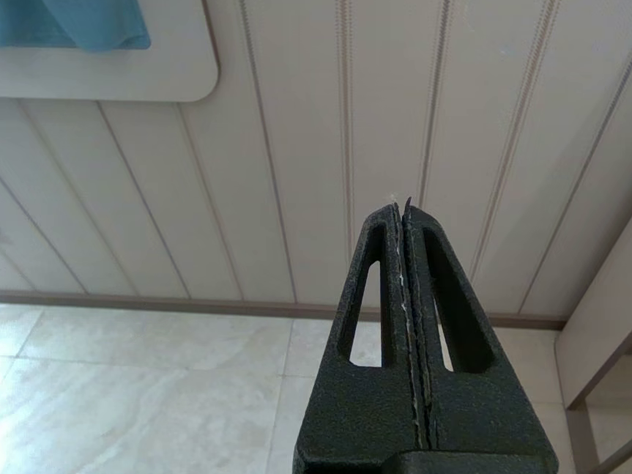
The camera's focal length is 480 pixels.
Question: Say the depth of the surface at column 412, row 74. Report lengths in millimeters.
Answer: 539mm

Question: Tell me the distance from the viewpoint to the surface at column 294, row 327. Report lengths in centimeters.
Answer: 107.7cm

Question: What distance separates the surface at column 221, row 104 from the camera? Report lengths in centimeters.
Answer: 61.7cm

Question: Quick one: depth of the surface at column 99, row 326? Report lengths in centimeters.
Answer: 115.9cm

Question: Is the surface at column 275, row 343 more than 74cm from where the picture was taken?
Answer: yep

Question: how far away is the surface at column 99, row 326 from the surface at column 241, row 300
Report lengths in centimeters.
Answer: 36.7cm

